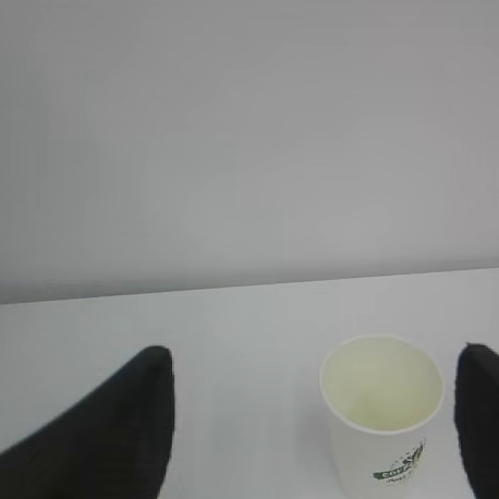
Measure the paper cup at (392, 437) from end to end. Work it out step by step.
True size ≈ 12.6 cm
Endpoints: (372, 335), (404, 498)
Size in the image = √((404 − 372)² + (498 − 335)²) = 166 px
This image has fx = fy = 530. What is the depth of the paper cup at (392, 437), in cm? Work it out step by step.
Depth = focal length × true size / size in the image = 530 × 12.6 / 166 = 40.2 cm
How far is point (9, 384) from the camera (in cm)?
52.4
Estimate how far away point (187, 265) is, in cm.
65.3
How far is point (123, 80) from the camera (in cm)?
50.3
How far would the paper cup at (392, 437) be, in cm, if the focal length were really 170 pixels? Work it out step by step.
Depth = focal length × true size / size in the image = 170 × 12.6 / 166 = 12.9 cm
